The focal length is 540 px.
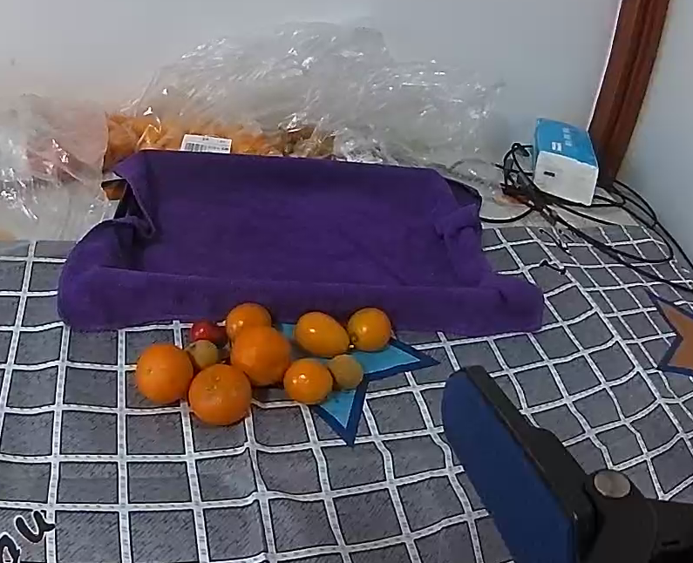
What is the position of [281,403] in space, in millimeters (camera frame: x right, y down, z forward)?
(-43, 85, 362)

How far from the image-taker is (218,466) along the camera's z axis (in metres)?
0.312

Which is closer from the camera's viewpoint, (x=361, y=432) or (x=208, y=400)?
(x=208, y=400)

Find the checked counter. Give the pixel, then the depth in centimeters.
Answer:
(229,527), 28.0 centimeters

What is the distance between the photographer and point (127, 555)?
25.2cm

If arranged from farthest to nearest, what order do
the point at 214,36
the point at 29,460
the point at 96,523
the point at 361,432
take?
the point at 214,36, the point at 361,432, the point at 29,460, the point at 96,523

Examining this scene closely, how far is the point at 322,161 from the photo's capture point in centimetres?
56.3

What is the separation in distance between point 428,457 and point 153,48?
0.536 meters

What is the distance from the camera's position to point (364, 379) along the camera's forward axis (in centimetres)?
39.5

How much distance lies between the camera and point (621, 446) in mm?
369

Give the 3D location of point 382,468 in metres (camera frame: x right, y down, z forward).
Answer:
(0.027, 0.120, 0.332)

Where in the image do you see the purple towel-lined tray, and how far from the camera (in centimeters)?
[289, 240], 49.8 centimeters

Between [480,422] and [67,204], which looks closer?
[480,422]

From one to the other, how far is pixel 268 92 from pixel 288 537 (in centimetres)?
49.4

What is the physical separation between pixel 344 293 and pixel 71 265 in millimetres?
210

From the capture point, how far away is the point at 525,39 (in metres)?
0.686

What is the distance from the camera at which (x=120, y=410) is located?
1.070 feet

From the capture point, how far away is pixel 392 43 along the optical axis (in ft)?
2.115

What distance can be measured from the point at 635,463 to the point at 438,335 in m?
0.201
